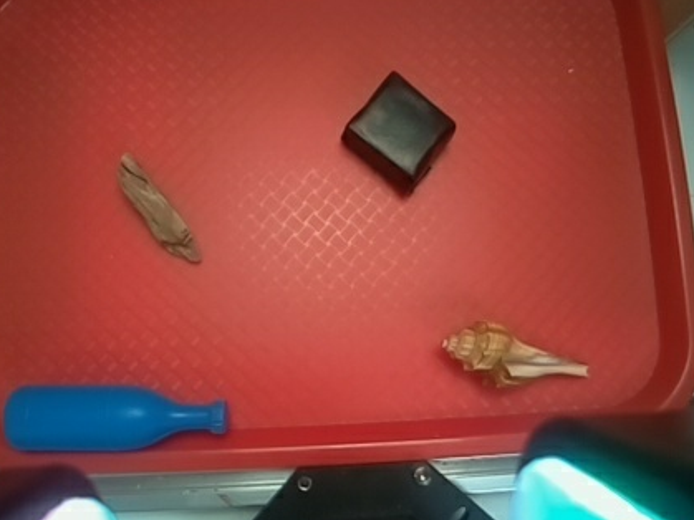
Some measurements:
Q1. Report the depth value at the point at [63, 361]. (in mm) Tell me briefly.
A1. 290 mm or so.

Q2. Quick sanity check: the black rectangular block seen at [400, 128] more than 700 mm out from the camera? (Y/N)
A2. N

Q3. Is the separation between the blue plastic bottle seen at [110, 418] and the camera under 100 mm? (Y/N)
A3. N

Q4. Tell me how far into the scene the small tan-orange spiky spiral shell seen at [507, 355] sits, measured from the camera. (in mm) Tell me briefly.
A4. Approximately 293 mm.

